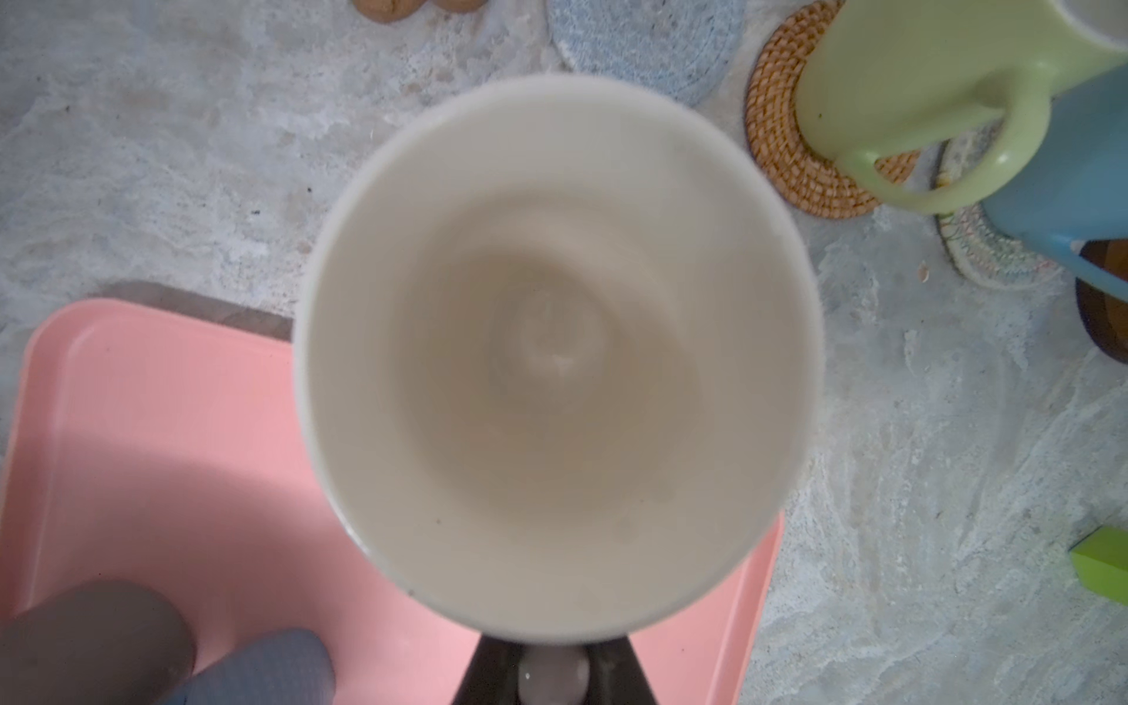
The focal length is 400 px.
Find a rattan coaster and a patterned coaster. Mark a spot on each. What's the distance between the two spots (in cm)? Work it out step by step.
Rattan coaster: at (808, 182), depth ≈ 22.1 cm
Patterned coaster: at (664, 45), depth ≈ 20.7 cm
Difference in the image plane ≈ 10.4 cm
Depth difference = 22.1 - 20.7 = 1.4 cm
Straight-line distance = sqrt(difference in the image plane^2 + depth difference^2) = sqrt(10.4^2 + 1.4^2) = 10.5 cm
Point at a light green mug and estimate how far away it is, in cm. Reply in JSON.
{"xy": [918, 69], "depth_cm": 14.7}
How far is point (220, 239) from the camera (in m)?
0.205
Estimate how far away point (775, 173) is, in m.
0.220
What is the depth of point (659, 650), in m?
0.236
